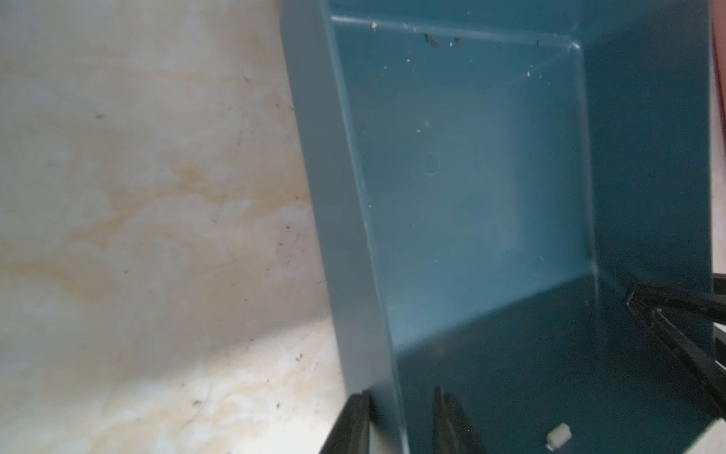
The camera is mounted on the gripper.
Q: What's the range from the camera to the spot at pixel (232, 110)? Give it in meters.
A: 0.110 meters
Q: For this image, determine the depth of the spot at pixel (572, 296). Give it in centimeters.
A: 17.7 centimeters
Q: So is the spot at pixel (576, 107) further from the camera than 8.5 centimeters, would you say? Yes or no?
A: yes
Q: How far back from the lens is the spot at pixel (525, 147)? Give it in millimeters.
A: 158 millimeters
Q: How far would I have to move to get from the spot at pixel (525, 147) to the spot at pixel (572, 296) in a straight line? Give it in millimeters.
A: 96 millimeters
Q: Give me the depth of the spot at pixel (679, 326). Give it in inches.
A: 5.7 inches
